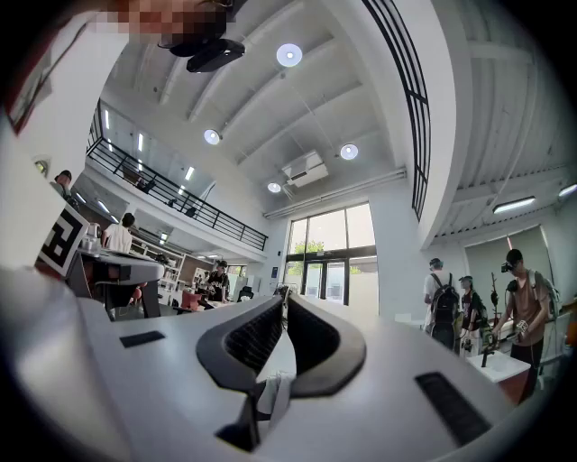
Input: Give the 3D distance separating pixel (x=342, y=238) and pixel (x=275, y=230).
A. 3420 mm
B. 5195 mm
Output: A
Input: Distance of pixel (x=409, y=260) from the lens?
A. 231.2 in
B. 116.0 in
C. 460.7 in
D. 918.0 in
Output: B
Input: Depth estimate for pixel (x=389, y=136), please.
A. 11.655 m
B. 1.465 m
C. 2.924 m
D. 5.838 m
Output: C
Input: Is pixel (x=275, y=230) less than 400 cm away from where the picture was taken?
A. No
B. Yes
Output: A
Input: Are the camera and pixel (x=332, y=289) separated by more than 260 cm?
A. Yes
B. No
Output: A
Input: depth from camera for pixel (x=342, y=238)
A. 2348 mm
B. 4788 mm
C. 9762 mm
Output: B
